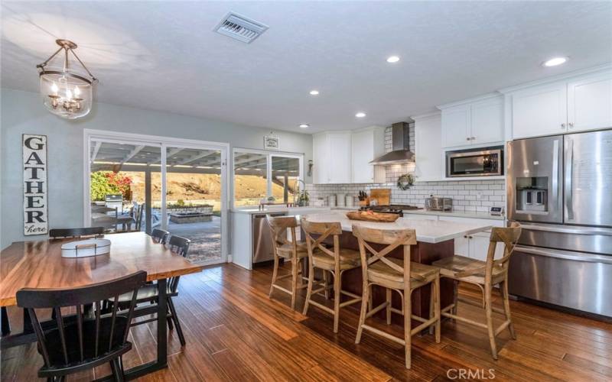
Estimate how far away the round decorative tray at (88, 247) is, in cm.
217.2
